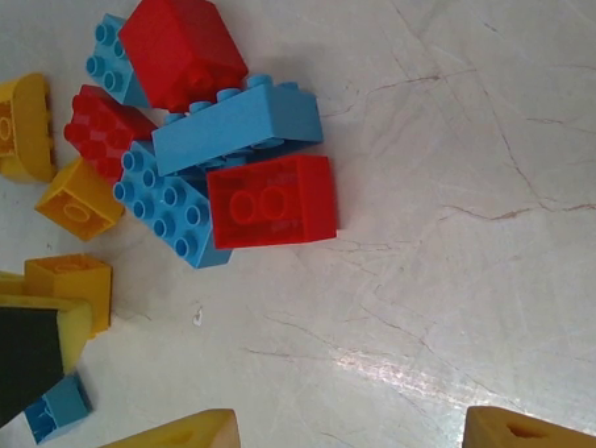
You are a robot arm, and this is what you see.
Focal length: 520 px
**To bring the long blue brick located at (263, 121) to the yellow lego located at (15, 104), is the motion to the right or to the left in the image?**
Left

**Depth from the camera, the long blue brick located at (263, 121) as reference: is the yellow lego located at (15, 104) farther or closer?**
Farther

